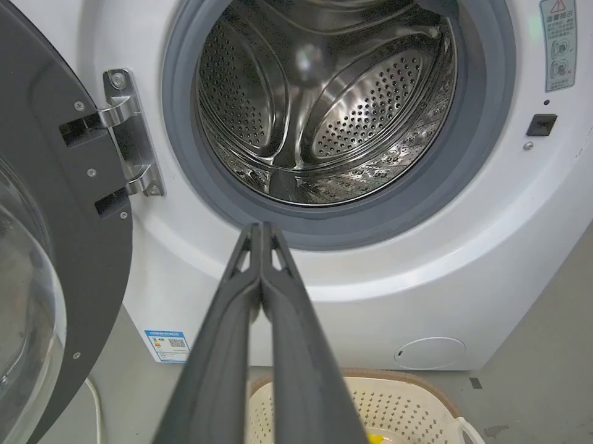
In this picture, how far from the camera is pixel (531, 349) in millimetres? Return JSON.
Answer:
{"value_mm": 635}
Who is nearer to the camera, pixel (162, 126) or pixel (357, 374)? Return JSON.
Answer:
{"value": "pixel (162, 126)"}
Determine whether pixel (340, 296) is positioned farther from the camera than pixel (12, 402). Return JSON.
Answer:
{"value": true}
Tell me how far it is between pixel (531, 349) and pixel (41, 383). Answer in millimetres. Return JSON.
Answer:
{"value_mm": 794}
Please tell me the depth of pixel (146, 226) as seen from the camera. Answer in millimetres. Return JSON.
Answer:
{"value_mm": 358}
